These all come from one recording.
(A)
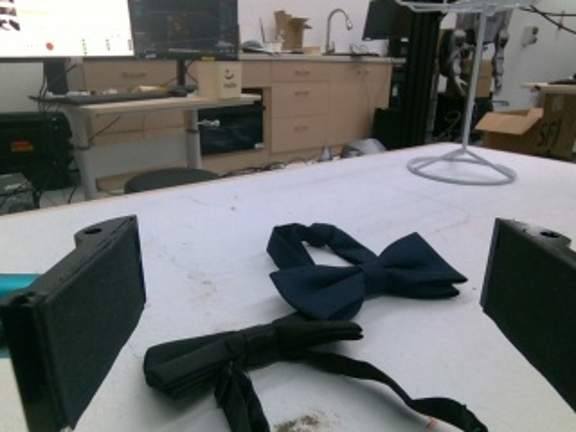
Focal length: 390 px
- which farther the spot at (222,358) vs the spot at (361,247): the spot at (361,247)
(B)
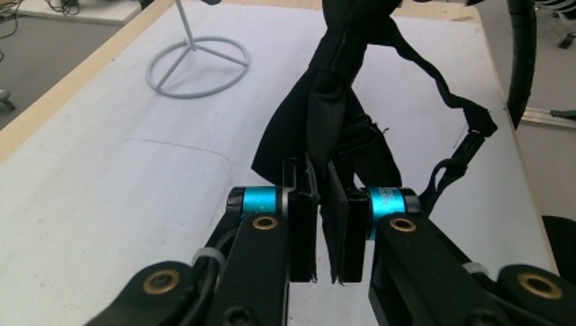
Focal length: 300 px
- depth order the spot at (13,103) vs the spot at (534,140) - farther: the spot at (13,103)
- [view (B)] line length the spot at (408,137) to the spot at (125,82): 13.9 inches
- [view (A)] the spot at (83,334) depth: 2.6 inches
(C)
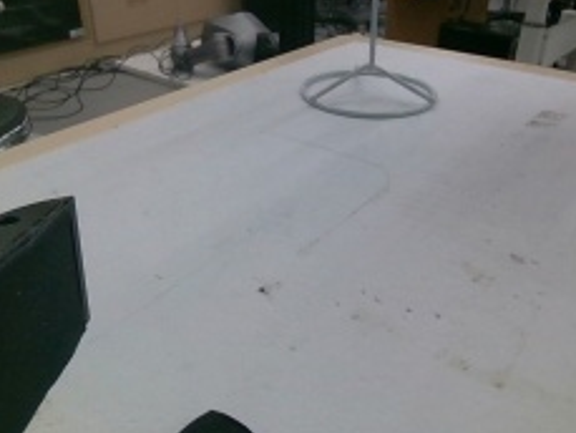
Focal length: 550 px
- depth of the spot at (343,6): 136.7 inches
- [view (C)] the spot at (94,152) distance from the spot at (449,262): 11.2 inches
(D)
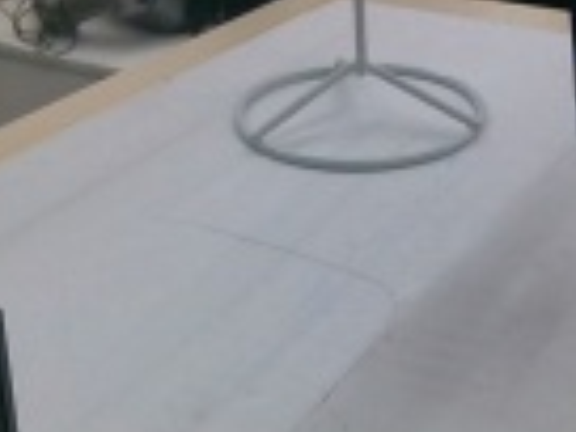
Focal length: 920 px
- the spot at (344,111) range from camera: 20.3 inches
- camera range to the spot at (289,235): 15.9 inches
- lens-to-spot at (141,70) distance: 25.7 inches
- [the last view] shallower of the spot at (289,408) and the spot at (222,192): the spot at (289,408)
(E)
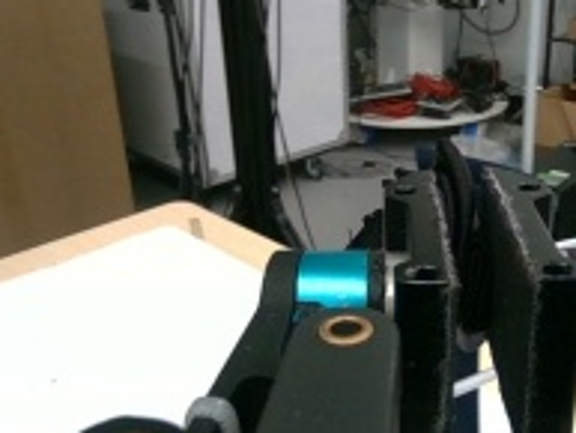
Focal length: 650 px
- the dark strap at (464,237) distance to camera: 4.6 inches
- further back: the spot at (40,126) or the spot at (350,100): the spot at (350,100)
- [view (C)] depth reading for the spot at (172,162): 16.3 inches
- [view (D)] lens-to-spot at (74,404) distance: 12.3 inches
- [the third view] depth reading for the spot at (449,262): 12.2 inches
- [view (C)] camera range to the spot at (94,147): 17.2 inches
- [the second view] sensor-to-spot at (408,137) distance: 11.9 inches
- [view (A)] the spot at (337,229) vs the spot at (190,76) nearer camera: the spot at (337,229)
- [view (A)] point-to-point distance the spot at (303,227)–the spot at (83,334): 9.7 inches
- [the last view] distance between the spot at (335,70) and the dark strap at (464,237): 103.9 inches
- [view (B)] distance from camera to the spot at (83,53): 64.1 inches
